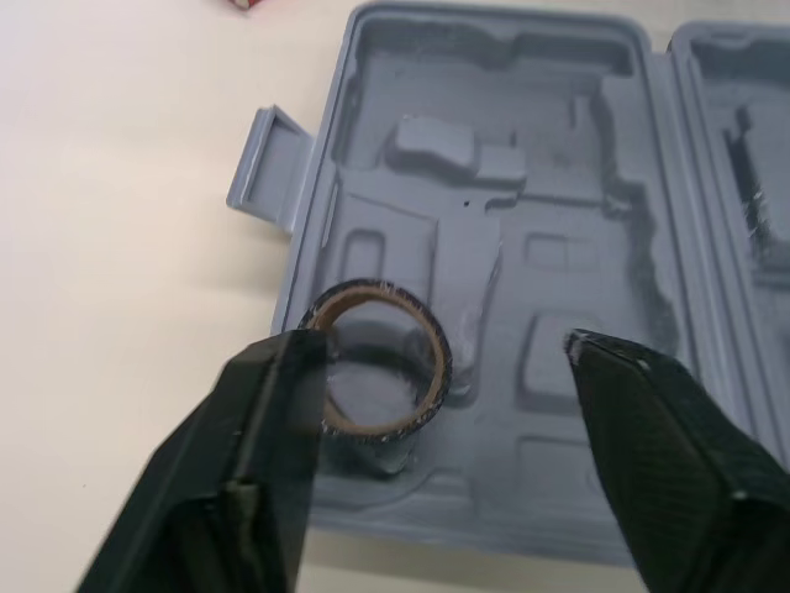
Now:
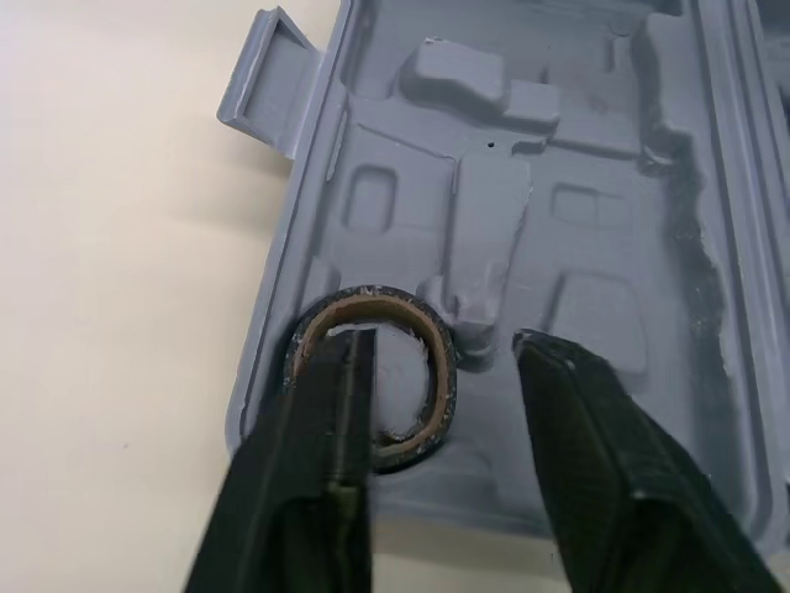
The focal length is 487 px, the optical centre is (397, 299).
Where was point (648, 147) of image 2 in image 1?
[610, 195]
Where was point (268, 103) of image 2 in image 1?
[269, 186]
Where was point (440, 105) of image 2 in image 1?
[419, 172]
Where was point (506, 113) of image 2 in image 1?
[478, 174]
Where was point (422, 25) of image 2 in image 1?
[404, 100]
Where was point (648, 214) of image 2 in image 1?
[613, 255]
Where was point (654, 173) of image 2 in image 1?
[617, 217]
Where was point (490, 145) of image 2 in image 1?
[466, 203]
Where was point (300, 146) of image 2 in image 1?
[298, 219]
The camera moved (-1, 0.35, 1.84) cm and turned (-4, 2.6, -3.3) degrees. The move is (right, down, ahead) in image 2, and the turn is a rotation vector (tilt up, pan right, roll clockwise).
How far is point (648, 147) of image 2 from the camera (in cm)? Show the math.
Match in image 1: (610, 195)
Lens distortion: small
Without the rotation = (610, 195) rotated by (4, -2.6, 3.3) degrees = (594, 173)
Disparity in x = 594 - 648 = -54 px
Pixels from centre = 594 - 397 = 197 px
Depth = (focal length * move right - pixels from centre * move ahead) / disparity = (487 * (-1) - 197 * 1.84) / (-54) = (-487 - 362.48) / (-54) = -849.48 / (-54) = 15.7 cm
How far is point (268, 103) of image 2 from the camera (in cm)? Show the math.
Match in image 1: (269, 186)
Lens distortion: small
Without the rotation = (269, 186) rotated by (4, -2.6, 3.3) degrees = (250, 140)
Disparity in y = 140 - 103 = 37 px
Pixels from centre = 140 - 299 = -159 px
Depth = (focal length * move down - pixels from centre * move ahead) / disparity = (487 * 0.35 - (-159) * 1.84) / 37 = (170.45 - (-292.56)) / 37 = 463.01 / 37 = 12.5 cm
